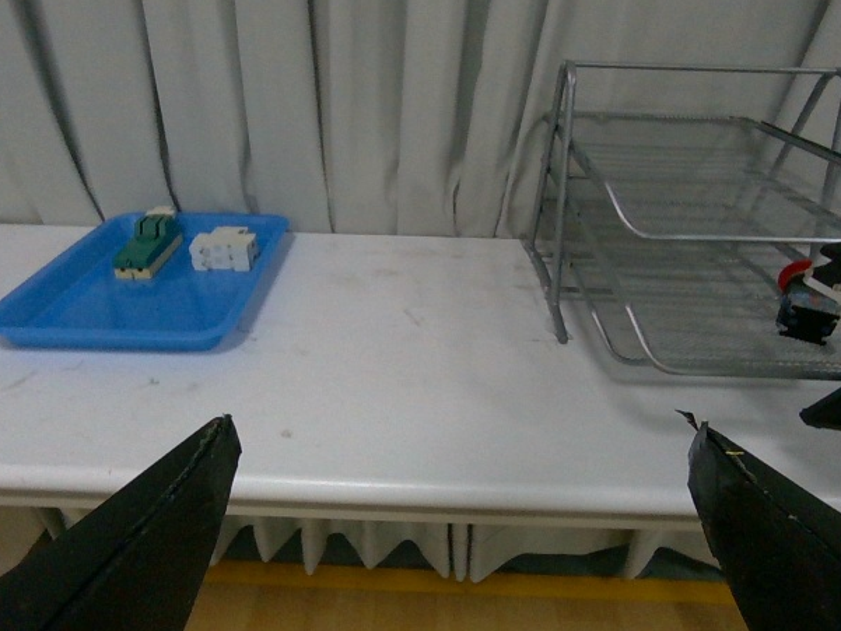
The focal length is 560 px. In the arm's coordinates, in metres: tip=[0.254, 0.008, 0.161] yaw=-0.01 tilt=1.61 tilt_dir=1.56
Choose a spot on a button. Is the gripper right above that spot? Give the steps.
Button: at (801, 304)
Spot straight below the gripper: below the image
Gap right in the image ~ 0.290 m
Gap up in the image ~ 0.282 m
Image right, in the arm's axes = (cos(yaw), sin(yaw)) = (cos(-0.01), sin(-0.01)) = (1.000, -0.010)
Image up, in the arm's axes = (-sin(yaw), cos(yaw)) = (0.010, 1.000)
Move = gap right * image right + gap up * image up = 0.290 * (1.000, -0.010) + 0.282 * (0.010, 1.000) = (0.293, 0.279) m
New position = tip + move = (0.254, 0.008) + (0.293, 0.279) = (0.547, 0.287) m
Length of the move = sqrt(0.293**2 + 0.279**2) = 0.405 m
Lined up (within 0.02 m)? 0.405 >= 0.02, so no
